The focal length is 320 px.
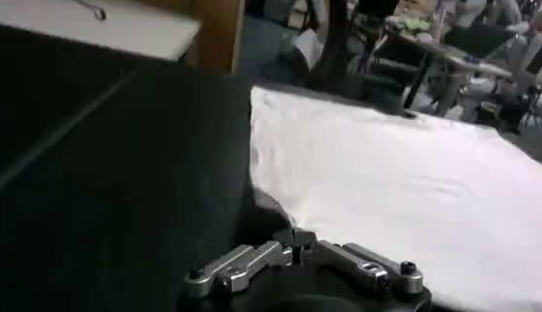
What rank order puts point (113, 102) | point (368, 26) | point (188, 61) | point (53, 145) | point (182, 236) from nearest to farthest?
1. point (182, 236)
2. point (53, 145)
3. point (113, 102)
4. point (188, 61)
5. point (368, 26)

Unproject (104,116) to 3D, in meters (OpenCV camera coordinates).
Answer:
(-0.230, -0.054, 0.444)

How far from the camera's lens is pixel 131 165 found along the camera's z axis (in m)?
0.371

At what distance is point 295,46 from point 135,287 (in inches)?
139.51

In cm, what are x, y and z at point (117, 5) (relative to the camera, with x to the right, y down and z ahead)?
(-50.3, -49.4, 105.7)

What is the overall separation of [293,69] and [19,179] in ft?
12.062

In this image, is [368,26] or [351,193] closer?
[351,193]

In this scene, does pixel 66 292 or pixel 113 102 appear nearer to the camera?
pixel 66 292

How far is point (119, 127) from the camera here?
43.2cm

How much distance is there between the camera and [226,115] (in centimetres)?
52.5

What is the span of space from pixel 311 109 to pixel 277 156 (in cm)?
19.4

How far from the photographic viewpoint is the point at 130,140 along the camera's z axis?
1.349ft

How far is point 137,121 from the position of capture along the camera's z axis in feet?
1.487

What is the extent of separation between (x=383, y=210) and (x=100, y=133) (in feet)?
1.216

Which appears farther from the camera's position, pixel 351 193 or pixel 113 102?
pixel 113 102

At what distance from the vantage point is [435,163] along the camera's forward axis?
522mm

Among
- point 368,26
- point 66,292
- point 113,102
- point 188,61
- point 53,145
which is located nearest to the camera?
point 66,292

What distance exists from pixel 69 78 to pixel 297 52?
336.3 cm

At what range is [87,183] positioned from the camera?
1.090 feet

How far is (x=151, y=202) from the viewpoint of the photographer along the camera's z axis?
12.96 inches

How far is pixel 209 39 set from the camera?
1.213 meters

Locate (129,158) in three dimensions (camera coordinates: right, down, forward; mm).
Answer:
(-168, 3, 381)

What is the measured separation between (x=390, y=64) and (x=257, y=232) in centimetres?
412.5
